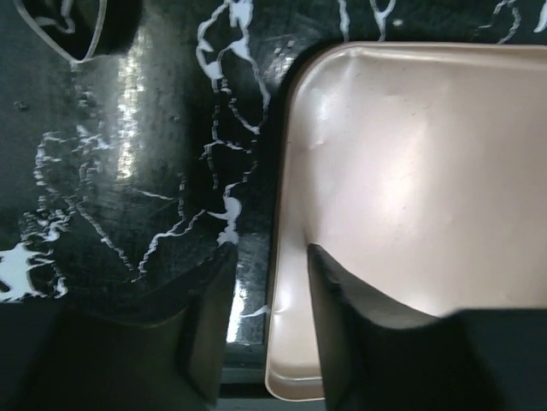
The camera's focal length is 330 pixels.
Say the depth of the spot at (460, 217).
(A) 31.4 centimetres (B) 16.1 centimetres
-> (B)
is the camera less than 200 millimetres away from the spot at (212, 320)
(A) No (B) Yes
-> (B)
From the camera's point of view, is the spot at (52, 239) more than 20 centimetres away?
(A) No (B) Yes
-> (A)
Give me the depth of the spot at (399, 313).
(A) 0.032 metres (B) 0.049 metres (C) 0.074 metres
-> (C)
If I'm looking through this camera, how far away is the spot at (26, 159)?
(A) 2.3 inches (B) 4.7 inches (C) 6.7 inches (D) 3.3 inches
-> (B)
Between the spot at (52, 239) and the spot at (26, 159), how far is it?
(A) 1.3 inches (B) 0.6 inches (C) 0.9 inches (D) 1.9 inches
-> (A)
